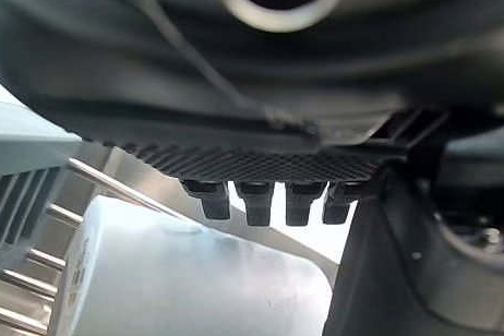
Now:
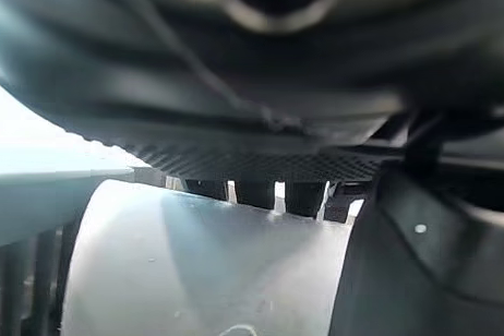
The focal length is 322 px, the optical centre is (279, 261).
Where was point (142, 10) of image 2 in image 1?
on the gripper
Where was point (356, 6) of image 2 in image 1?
on the gripper
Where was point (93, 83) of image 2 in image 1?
on the gripper
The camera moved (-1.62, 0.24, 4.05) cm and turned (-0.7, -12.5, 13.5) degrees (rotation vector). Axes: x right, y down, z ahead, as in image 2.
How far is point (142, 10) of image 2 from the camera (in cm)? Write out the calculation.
Match in image 1: it moves with the camera, so can't triangulate
Estimated depth ≈ 3.5 cm
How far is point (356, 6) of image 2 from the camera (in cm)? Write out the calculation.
Match in image 1: it moves with the camera, so can't triangulate
Estimated depth ≈ 3.5 cm
